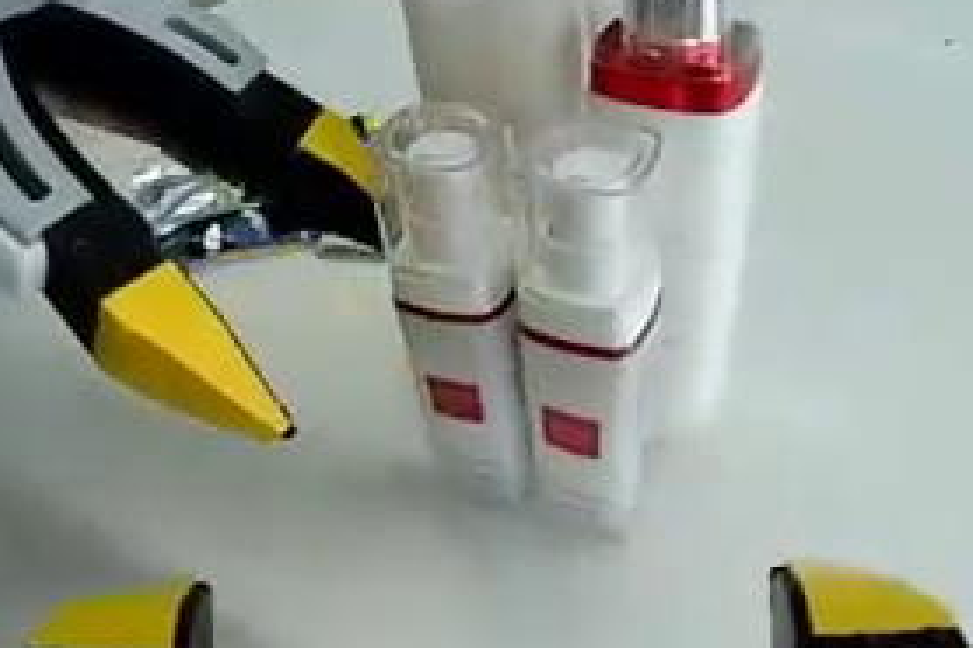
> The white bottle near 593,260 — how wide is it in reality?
2.8 centimeters
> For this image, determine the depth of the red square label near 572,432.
17.4 centimeters
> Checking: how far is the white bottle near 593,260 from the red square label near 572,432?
5.0 centimeters
